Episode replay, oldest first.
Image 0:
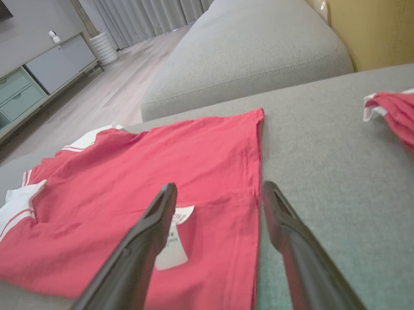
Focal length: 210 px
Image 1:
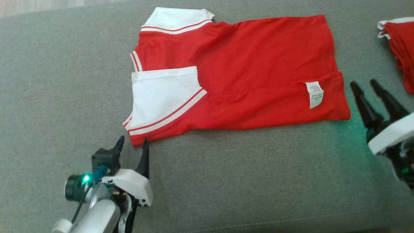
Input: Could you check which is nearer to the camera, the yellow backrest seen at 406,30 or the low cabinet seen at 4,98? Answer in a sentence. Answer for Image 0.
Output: Of the yellow backrest seen at 406,30 and the low cabinet seen at 4,98, nearest the camera position is the yellow backrest.
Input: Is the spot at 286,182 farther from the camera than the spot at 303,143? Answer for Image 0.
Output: no
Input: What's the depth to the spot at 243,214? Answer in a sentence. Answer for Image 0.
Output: The camera sees the spot at 243,214 at a depth of 17.1 centimetres.
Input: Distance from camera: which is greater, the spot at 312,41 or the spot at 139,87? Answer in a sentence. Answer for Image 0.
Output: Depth comparison of the spot at 312,41 and the spot at 139,87: the farther is the spot at 139,87.
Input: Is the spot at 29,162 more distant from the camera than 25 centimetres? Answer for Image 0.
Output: yes
